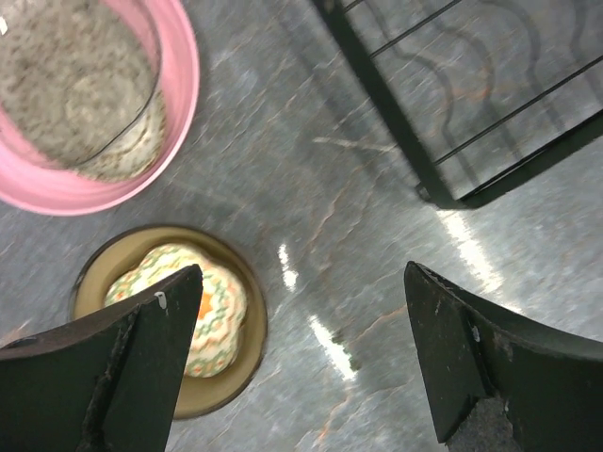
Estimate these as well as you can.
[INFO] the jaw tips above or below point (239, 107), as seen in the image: Below.
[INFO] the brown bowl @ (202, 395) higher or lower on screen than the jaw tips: Lower.
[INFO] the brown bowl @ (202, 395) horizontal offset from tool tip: 7 centimeters to the left.
